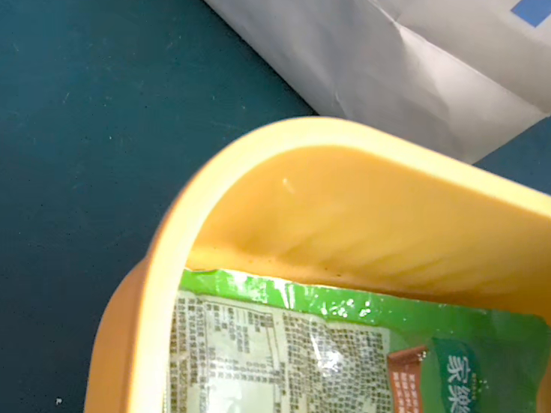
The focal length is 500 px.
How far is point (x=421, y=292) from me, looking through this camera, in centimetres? 19.0
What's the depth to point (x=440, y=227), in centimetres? 15.4
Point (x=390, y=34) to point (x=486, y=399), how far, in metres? 0.148
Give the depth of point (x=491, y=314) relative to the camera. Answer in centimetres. 20.7
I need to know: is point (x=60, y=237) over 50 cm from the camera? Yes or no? No
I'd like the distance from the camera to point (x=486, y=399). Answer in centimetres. 19.4
